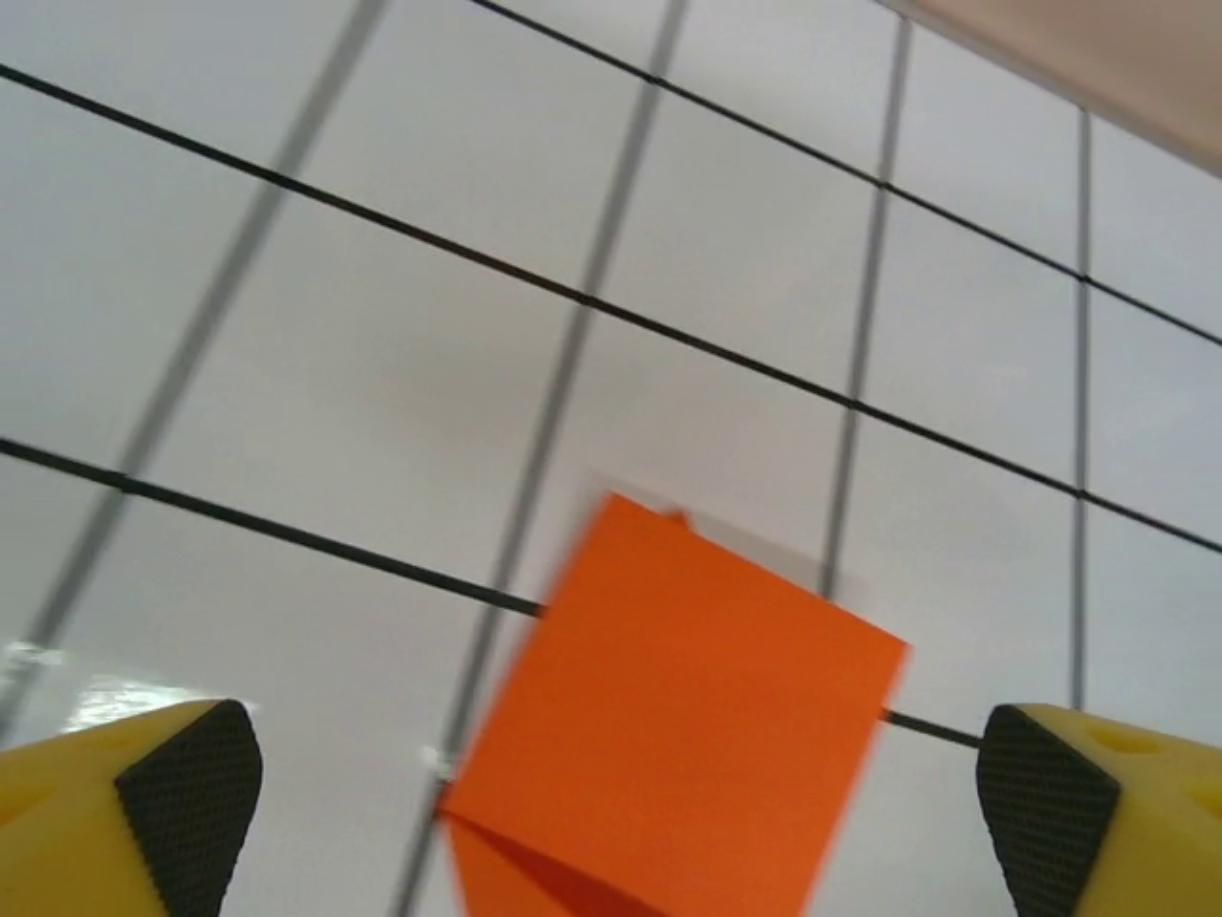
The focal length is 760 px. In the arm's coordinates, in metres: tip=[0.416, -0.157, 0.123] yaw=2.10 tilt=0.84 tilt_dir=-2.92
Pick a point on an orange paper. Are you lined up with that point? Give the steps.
Orange paper: pixel (663, 765)
Where the gripper would land if lowered straight down: (475, 730)
Error right in the image ≈ 0.048 m
Error up in the image ≈ -0.009 m
Image right, in the arm's axes = (cos(yaw), sin(yaw)) = (cos(2.10), sin(2.10)) = (-0.505, 0.863)
Image up, in the arm's axes = (-sin(yaw), cos(yaw)) = (-0.863, -0.505)
Move = error right × image right + error up × image up = 0.048 × (-0.505, 0.863) + (-0.009) × (-0.863, -0.505) = (-0.016, 0.046) m
Target = tip + move = (0.416, -0.157) + (-0.016, 0.046) = (0.400, -0.111) m
Distance to move = √((-0.016)² + 0.046²) = 0.049 m
Lined up (within 0.02 m)? 0.049 ≥ 0.02, so no
